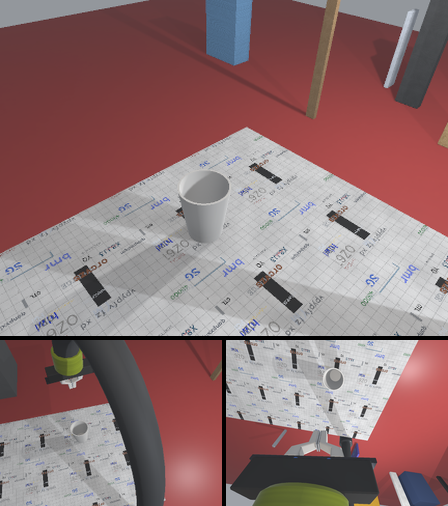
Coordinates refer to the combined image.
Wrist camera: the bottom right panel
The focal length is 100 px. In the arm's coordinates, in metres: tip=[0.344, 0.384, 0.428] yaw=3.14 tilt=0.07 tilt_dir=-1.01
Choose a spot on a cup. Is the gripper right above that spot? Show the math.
Cup: pixel (333, 379)
Where the gripper would land: (336, 380)
Error right in the image ≈ -0.015 m
Error up in the image ≈ 0.004 m
Image right, in the arm's axes = (cos(yaw), sin(yaw)) = (cos(3.14), sin(3.14)) = (-1.000, 0.002)
Image up, in the arm's axes = (-sin(yaw), cos(yaw)) = (-0.002, -1.000)
Move = error right × image right + error up × image up = -0.015 × (-1.000, 0.002) + 0.004 × (-0.002, -1.000) = (0.015, -0.004) m
Goal = tip + move = (0.344, 0.384) + (0.015, -0.004) = (0.359, 0.380) m
Length of the move = √(0.015² + (-0.004)²) = 0.016 m
Lined up (within 0.02 m)? 0.016 < 0.02, so yes
